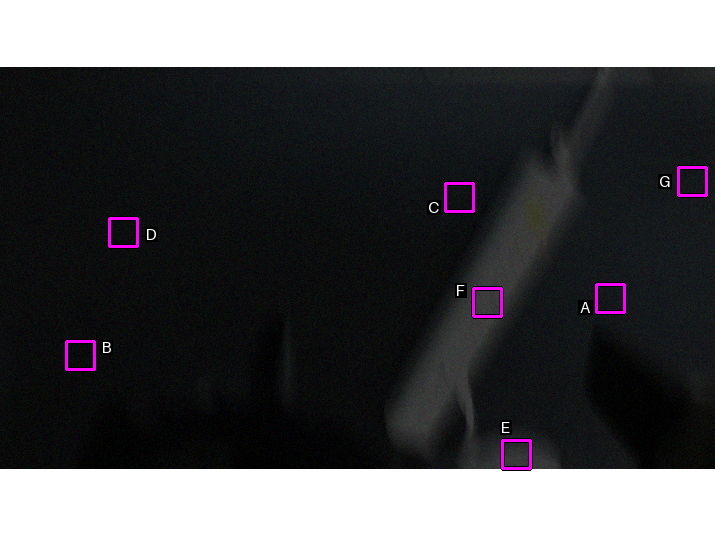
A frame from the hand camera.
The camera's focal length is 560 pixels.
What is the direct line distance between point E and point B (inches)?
20.4 inches.
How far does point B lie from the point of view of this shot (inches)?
24.3 inches.
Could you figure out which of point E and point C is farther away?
Point E.
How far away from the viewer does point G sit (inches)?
21.7 inches.
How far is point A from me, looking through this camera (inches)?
23.5 inches.
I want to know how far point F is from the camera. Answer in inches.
22.4 inches.
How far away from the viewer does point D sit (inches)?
22.1 inches.
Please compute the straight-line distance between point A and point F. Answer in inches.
5.4 inches.
